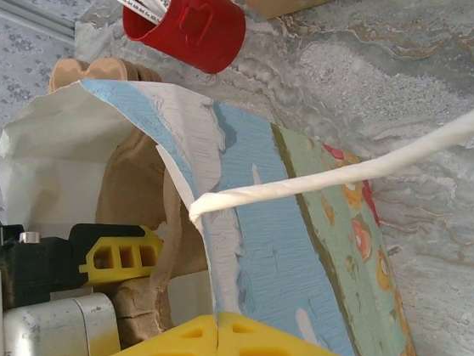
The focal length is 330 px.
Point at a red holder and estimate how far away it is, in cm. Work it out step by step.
Position in the image: (200, 31)
Opposite edges: (127, 36), (244, 36)
Size in the image = 244 - 127 = 117 px
Actual size ≈ 13.9 cm
Depth = focal length · actual size / size in the image = 330 · 13.9 / 117 = 39.2 cm
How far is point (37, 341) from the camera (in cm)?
7.0
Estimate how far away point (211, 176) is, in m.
0.109
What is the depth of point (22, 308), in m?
0.073
